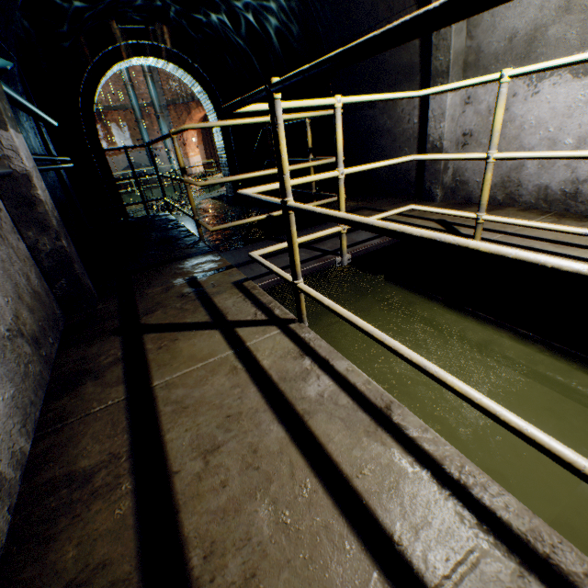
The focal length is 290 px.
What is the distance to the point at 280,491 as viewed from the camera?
3.19 ft

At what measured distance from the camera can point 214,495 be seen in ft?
3.24

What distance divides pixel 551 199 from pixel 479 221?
144 cm

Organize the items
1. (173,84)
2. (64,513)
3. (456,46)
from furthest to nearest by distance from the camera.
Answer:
1. (173,84)
2. (456,46)
3. (64,513)

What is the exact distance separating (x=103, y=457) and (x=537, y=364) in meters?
3.05

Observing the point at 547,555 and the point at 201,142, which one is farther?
the point at 201,142

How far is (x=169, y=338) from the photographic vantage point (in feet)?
6.11

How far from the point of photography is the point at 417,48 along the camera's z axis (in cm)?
373

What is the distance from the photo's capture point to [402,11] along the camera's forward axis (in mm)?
3676

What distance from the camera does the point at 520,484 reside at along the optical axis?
1.79 m

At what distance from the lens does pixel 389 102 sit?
4383mm

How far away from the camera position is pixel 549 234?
2.60 metres

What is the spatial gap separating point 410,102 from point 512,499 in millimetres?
4700

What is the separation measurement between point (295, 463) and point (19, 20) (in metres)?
8.94

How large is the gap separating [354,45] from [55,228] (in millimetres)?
2235

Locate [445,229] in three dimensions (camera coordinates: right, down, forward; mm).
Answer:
(1568, -672, 3051)

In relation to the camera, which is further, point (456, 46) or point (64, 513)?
point (456, 46)

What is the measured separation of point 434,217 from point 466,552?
11.0 ft

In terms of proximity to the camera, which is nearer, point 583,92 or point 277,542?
point 277,542

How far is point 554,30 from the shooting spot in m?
2.67

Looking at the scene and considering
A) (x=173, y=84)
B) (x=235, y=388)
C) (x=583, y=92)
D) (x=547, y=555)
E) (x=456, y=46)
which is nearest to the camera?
(x=547, y=555)

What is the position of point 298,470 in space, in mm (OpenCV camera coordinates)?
(14, 617, 1026)

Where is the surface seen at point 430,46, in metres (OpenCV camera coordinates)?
(1.67, -3.03, 3.60)
